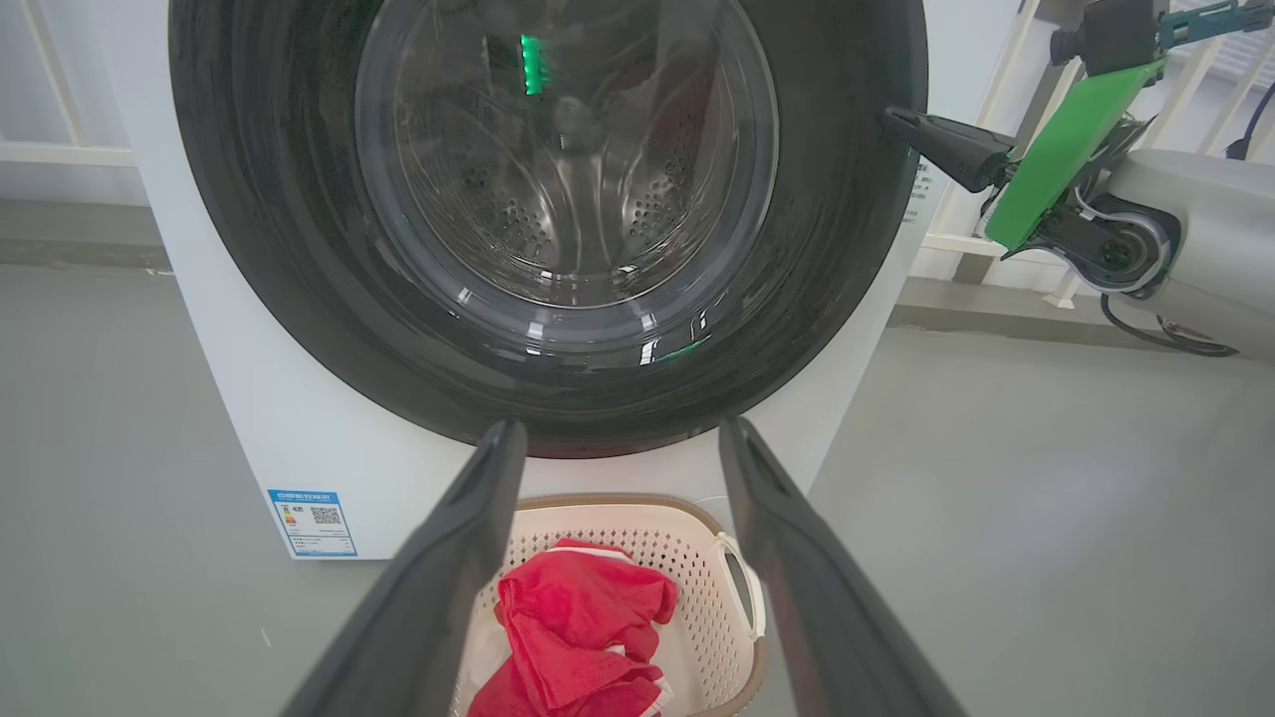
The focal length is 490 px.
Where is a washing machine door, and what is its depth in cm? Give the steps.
Position in the image: (827, 248)
Edge pixels: (217, 229), (895, 229)
Size in pixels = 895 - 217 = 678 px
Physical size ≈ 46.0 cm
Depth = focal length · physical size / size in pixels = 490 · 46.0 / 678 = 33.2 cm
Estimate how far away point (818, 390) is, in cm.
47.6
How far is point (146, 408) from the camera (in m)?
0.714
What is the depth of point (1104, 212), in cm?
22.2
